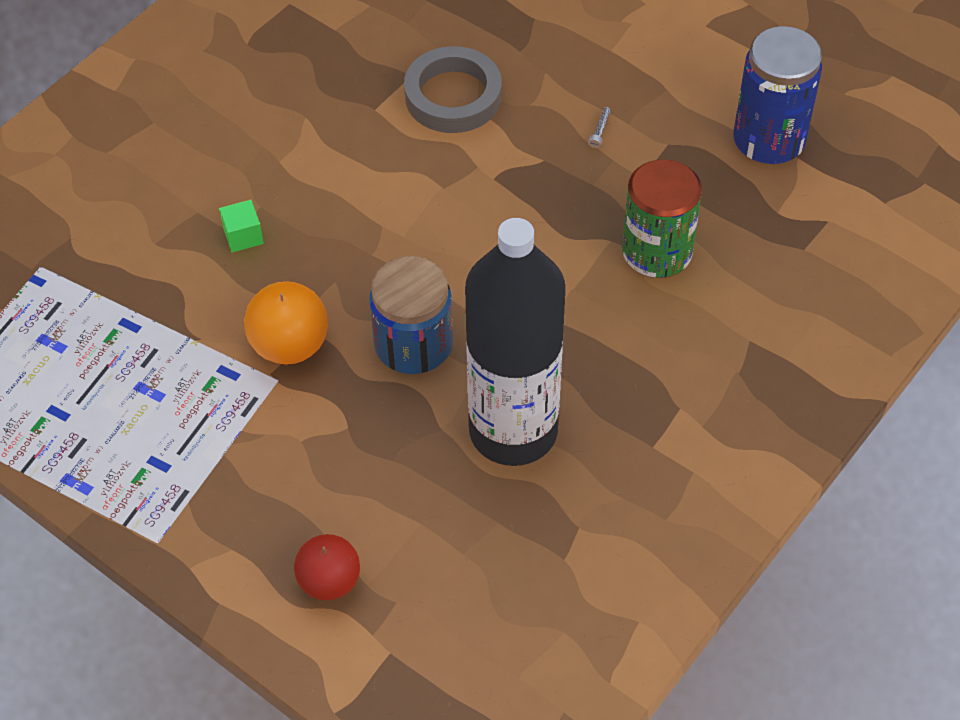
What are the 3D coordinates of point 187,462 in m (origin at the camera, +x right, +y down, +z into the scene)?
(-0.285, 0.100, 1.702)

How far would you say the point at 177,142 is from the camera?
76.03 inches

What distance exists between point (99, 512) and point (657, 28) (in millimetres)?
852

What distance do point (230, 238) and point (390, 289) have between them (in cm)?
22.7

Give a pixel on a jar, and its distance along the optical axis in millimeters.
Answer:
(777,95), 1810 millimeters

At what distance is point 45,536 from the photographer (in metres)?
2.526

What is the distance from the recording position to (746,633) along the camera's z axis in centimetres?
243.2

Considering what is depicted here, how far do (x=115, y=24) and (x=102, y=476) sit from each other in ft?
5.239

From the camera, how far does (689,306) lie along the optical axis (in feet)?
5.908

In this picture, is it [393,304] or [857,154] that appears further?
[857,154]

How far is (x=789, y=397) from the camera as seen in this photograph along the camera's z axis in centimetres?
173.8

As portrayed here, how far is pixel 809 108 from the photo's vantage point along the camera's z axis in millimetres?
1845

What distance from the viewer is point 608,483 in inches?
66.33

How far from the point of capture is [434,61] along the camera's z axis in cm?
196.4

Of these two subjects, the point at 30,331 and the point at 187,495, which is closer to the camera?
the point at 187,495

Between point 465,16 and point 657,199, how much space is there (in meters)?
0.428

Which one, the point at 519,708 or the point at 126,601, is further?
the point at 126,601

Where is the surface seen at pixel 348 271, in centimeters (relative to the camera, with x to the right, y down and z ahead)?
(-13.8, -9.3, 183.0)
